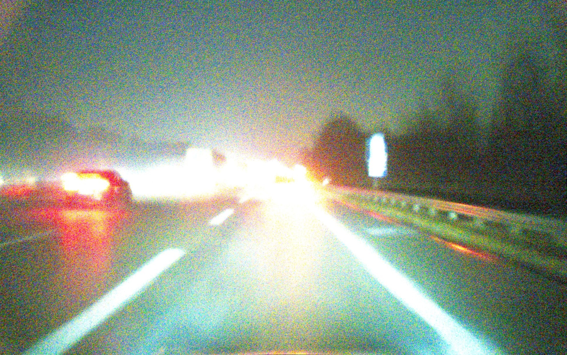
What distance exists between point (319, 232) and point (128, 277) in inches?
275

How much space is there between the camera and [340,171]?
3243cm

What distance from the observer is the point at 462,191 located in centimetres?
2217

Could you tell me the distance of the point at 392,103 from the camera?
104 ft

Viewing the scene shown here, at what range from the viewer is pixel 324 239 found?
1130cm

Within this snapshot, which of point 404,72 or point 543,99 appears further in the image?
point 404,72

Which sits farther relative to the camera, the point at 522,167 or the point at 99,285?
the point at 522,167

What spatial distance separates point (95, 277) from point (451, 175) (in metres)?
19.8

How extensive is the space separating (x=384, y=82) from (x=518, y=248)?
23079 mm

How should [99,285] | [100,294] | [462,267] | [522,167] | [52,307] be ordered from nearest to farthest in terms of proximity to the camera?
[52,307] → [100,294] → [99,285] → [462,267] → [522,167]

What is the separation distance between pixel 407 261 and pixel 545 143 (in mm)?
9862

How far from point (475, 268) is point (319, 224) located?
6.79 metres

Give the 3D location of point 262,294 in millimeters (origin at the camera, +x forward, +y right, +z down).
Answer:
(6204, -337, 1481)

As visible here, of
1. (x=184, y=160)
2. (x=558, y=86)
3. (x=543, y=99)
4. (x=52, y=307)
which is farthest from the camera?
(x=184, y=160)

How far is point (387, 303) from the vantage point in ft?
19.3

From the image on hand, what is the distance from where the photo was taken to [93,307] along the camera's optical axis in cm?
548

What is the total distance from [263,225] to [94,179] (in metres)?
8.19

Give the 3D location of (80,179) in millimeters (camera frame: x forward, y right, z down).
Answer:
(18527, -8081, 186)

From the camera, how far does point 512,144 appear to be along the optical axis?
54.8ft

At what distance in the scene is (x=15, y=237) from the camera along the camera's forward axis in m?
11.4

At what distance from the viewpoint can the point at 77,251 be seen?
9.36 meters

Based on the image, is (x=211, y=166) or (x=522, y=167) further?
(x=211, y=166)

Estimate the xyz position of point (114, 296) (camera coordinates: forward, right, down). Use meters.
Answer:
(6.00, -2.19, 1.46)
